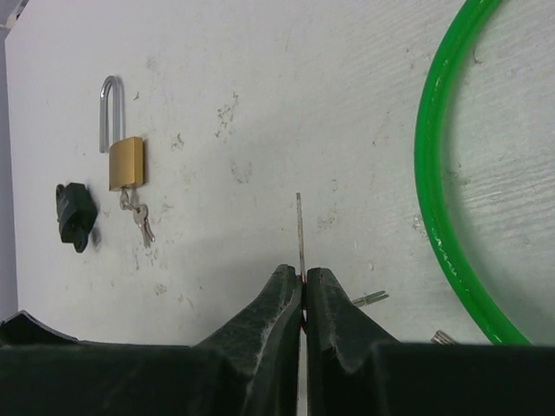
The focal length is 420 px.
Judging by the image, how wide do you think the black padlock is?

4.3 cm or so.

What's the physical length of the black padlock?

It's 8.2 cm long.

